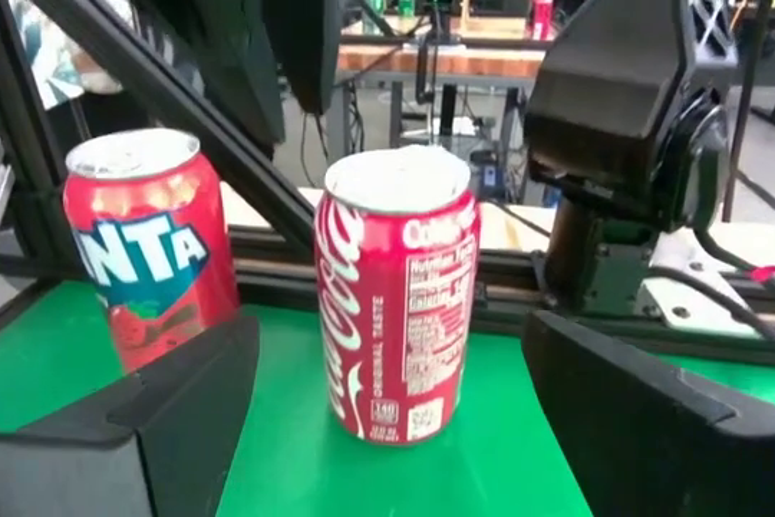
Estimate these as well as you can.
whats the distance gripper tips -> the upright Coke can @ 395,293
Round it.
6 cm
